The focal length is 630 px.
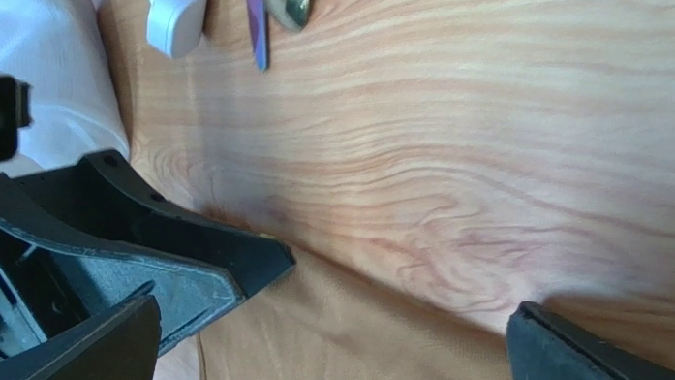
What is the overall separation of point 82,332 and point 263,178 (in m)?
0.16

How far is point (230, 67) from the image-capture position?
294 mm

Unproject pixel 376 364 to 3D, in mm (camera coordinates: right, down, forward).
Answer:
(13, 60, 211)

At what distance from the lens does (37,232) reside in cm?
23.8

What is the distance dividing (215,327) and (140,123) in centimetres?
17.1

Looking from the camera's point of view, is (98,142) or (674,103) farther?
(98,142)

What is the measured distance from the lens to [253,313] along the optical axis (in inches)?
11.98

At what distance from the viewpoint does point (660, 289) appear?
0.389 feet

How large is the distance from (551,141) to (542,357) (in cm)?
4.7

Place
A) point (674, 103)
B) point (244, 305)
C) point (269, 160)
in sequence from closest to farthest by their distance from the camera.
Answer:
point (674, 103), point (269, 160), point (244, 305)

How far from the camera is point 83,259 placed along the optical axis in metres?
0.24

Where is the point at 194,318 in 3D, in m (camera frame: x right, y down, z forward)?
(-0.053, 0.048, 0.229)

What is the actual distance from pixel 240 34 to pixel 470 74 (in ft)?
0.49

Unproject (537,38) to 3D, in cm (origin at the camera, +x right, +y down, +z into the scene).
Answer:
(4.4, -3.3, 13.9)

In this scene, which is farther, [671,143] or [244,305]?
[244,305]

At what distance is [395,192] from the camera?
192 millimetres

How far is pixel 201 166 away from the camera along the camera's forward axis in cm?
34.7

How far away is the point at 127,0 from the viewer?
44.7 cm

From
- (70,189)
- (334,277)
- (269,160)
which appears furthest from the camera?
(70,189)

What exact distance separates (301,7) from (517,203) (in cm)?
11.5

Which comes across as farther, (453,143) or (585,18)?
(453,143)

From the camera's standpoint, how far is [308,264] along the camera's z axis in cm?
24.7

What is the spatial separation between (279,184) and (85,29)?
0.972ft
